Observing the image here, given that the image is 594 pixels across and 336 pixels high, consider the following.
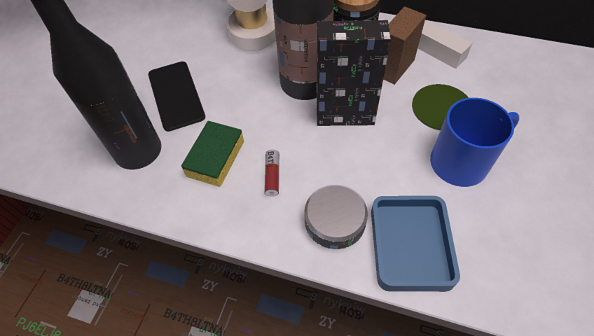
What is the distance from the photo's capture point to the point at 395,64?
698 millimetres

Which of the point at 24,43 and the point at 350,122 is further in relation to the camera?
the point at 24,43

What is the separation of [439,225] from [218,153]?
33.1 centimetres

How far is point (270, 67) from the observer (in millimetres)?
767

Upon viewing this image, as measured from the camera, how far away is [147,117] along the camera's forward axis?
62.4 cm

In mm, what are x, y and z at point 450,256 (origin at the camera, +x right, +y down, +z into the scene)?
(197, 114, 547)

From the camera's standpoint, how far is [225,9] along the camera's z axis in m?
0.861

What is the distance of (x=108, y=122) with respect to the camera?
562 mm

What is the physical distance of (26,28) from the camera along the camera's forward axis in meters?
0.850

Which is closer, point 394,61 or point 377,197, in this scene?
point 377,197

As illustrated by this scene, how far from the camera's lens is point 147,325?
1249 mm

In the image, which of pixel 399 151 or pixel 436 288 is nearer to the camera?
pixel 436 288

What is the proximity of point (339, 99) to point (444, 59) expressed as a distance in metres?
0.246

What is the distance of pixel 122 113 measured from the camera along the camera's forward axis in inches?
22.19

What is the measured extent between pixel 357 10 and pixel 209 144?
0.969ft

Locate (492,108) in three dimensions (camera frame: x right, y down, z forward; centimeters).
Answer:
(26.9, -8.2, 58.5)

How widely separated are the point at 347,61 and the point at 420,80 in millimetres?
221
